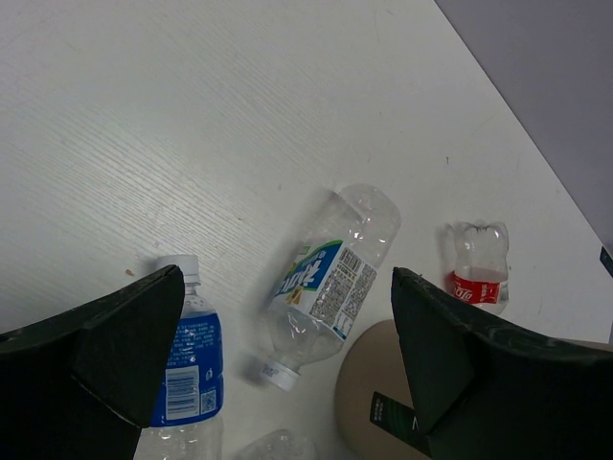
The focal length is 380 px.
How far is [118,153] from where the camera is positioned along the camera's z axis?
28.7cm

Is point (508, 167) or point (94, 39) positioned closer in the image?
point (94, 39)

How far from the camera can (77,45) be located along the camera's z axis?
275 mm

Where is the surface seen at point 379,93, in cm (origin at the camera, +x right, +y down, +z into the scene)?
(9.3, -16.3, 43.5)

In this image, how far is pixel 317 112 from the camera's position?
1.271 ft

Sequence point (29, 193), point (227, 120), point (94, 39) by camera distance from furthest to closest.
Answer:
1. point (227, 120)
2. point (94, 39)
3. point (29, 193)

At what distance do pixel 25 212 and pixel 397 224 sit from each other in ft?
0.990

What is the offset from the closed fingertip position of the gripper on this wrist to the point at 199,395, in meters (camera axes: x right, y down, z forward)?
(-0.061, 0.091, 0.100)

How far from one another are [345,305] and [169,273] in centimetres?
20.7

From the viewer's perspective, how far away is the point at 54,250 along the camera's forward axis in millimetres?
263

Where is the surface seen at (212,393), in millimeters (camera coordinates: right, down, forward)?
(-60, 109, 256)

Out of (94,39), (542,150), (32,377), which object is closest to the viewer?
(32,377)

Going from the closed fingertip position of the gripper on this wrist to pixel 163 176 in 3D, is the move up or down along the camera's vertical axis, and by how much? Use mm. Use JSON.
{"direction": "up", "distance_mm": 63}

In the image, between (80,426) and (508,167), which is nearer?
(80,426)

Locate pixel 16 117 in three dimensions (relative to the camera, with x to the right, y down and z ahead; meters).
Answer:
(-0.193, -0.080, 0.255)

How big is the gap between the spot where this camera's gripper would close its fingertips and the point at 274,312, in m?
0.176

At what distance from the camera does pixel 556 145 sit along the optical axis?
60.5 centimetres

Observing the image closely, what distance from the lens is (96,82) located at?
281 millimetres

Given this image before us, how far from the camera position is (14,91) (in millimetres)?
255

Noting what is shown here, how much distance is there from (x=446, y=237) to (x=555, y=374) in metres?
0.463

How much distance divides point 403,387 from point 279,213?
0.188 meters

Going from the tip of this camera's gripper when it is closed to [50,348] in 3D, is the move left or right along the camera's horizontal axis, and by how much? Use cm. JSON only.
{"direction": "left", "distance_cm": 4.2}

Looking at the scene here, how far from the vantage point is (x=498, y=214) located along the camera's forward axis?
55.5 centimetres

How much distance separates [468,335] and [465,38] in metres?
0.568

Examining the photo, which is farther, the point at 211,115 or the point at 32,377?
the point at 211,115

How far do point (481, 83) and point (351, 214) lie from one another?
361 mm

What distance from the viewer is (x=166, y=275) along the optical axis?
0.131 metres
